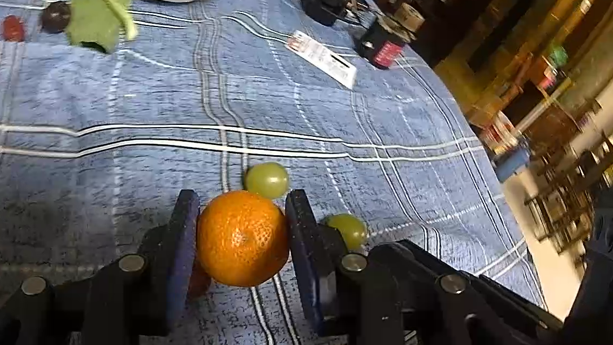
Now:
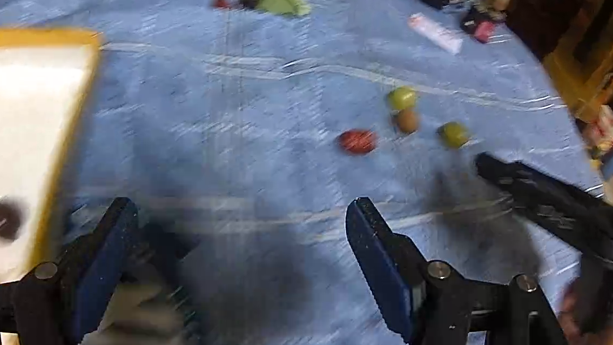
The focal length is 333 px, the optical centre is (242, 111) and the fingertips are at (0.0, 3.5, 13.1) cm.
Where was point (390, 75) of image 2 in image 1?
[247, 140]
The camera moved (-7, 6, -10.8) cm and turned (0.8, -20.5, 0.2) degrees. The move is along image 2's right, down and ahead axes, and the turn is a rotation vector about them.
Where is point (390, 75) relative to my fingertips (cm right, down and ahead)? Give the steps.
In image 1: (247, 140)
Lens distortion: small
Corrected for the turn = (247, 140) rotated by (-0.8, 20.5, -0.2) degrees = (372, 147)
Parallax in y = 147 − 75 = 72 px
Pixels from centre = 147 − 111 = 36 px
Depth = (focal length × move down − pixels from centre × move ahead) ÷ parallax = (333 × 6 − 36 × (-10.8)) ÷ 72 = (1998 − (-388.8)) ÷ 72 = 2386.8 ÷ 72 = 33.2 cm
Right of the camera ≈ 15.9 cm
Down from the camera ≈ -3.9 cm
Offset = (right, down, depth) − fingertips = (15.9, -3.9, 33.2) − (0.0, 3.5, 13.1) = (15.9, -7.4, 20.1) cm
Would closing now pinch that exact spot? no
